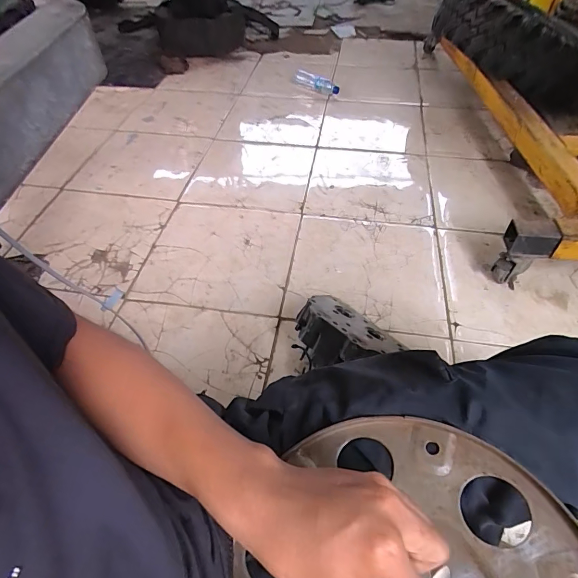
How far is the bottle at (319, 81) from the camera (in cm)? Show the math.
Edges: (294, 74), (339, 92)
Physical size ≈ 21.1 cm
Apparent size = √((339 - 294)² + (92 - 74)²) = 48 px
Focal length ≈ 390 px
Distance = focal length · physical size / apparent size = 390 · 21.1 / 48 = 171.4 cm
